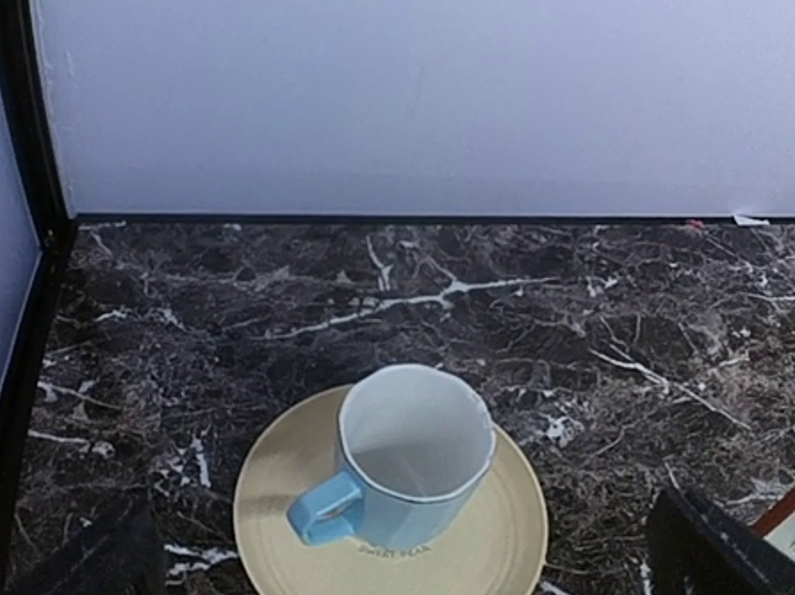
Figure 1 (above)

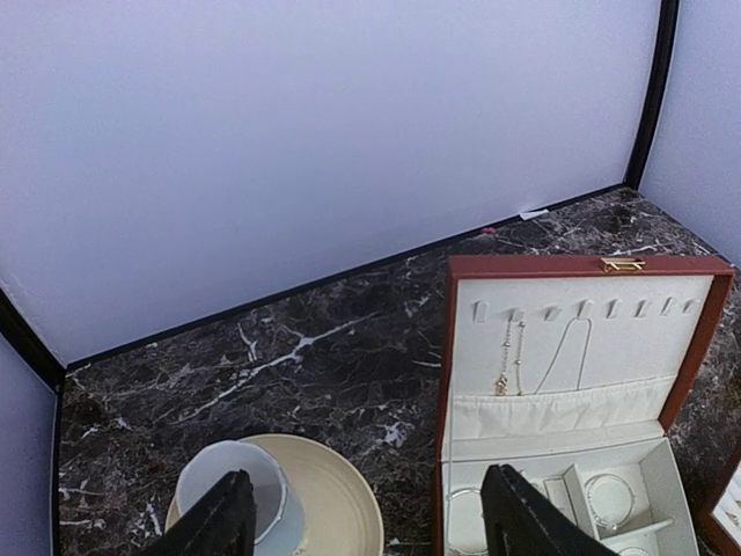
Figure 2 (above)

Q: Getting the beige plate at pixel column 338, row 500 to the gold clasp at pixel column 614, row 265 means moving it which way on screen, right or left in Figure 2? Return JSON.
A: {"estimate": "right"}
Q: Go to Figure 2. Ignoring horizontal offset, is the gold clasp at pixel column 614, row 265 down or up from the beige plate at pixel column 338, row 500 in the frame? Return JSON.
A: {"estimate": "up"}
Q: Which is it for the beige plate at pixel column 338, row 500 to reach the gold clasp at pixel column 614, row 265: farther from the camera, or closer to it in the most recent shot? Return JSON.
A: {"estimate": "closer"}
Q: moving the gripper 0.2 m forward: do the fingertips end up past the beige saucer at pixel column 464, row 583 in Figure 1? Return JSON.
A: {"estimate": true}
